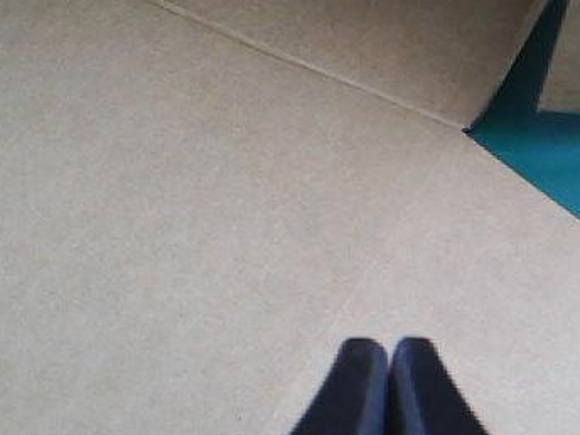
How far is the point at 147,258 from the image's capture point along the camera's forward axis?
0.297 m

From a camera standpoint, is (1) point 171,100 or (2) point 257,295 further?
(1) point 171,100

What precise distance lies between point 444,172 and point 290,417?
10.6 centimetres

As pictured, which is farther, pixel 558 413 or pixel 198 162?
pixel 198 162

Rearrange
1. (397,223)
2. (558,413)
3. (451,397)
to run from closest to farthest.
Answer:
1. (451,397)
2. (558,413)
3. (397,223)

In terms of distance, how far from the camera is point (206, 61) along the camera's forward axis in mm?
350

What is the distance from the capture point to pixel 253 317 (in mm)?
279

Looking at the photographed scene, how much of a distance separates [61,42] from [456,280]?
19.9 centimetres

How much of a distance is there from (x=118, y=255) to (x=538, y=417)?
0.151 meters

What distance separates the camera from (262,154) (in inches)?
12.53

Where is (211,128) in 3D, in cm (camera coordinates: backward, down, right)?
(-32.8, -3.5, -3.0)

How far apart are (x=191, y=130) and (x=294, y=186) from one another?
50 mm

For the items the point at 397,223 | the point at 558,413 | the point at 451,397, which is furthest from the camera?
the point at 397,223

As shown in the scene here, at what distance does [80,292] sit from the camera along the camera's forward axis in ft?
0.959

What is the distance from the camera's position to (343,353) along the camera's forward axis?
0.372ft

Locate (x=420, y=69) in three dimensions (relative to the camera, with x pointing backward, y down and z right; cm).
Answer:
(-33.5, -6.0, 5.3)

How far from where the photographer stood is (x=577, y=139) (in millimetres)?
307

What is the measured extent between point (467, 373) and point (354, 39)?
0.155 metres

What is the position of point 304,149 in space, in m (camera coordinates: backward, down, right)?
(-0.318, -0.026, 0.005)

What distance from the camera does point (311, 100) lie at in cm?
33.1

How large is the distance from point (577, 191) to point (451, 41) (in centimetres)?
8.9

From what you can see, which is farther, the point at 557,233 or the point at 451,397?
the point at 557,233

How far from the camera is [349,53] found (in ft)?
1.129
